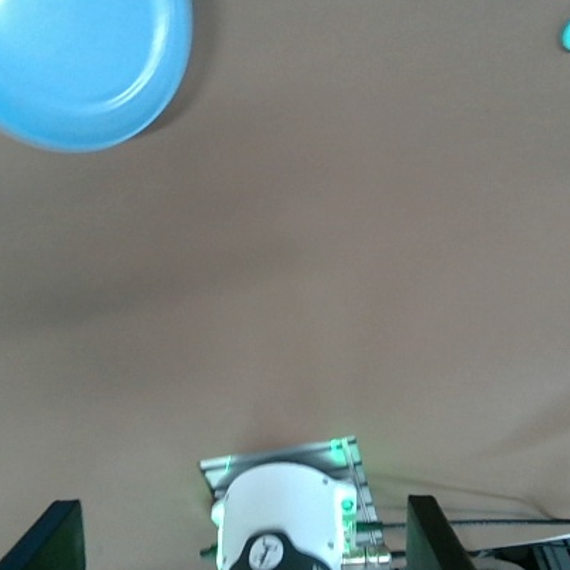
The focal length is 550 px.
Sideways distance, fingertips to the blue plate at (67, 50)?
Left 15 cm.
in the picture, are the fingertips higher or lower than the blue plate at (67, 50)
Lower.
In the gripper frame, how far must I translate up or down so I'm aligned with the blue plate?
Up 23 cm.
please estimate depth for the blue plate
Around 42 cm.
